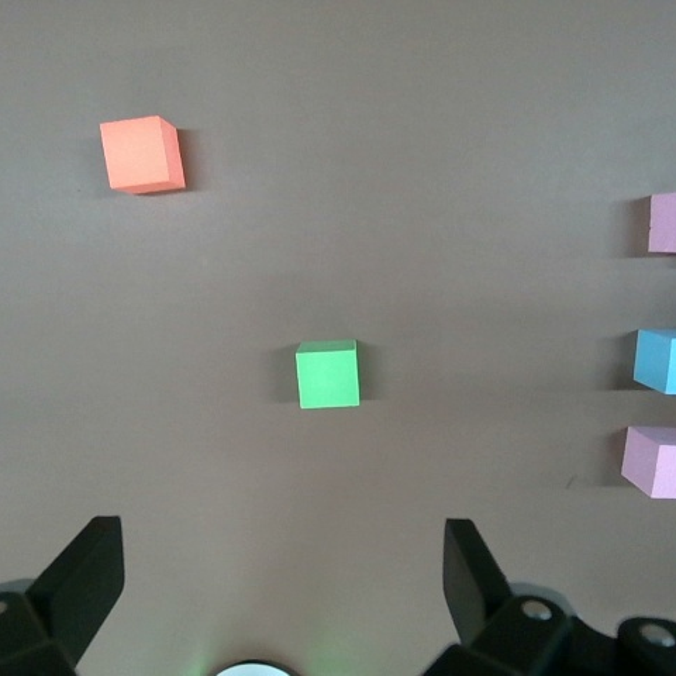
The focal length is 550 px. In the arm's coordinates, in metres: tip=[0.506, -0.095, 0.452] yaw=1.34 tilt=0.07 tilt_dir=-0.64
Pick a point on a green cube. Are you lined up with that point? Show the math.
Green cube: at (327, 372)
Spot straight below the gripper: (318, 341)
Gap right in the picture ≈ 0.011 m
Gap up in the picture ≈ -0.027 m
Picture right, in the arm's axes = (cos(yaw), sin(yaw)) = (cos(1.34), sin(1.34)) = (0.229, 0.973)
Picture up, in the arm's axes = (-sin(yaw), cos(yaw)) = (-0.973, 0.229)
Move = gap right × picture right + gap up × picture up = 0.011 × (0.229, 0.973) + (-0.027) × (-0.973, 0.229) = (0.029, 0.005) m
Goal = tip + move = (0.506, -0.095) + (0.029, 0.005) = (0.535, -0.090) m
Distance to move = √(0.029² + 0.005²) = 0.029 m
Lined up (within 0.02 m)? 0.029 ≥ 0.02, so no
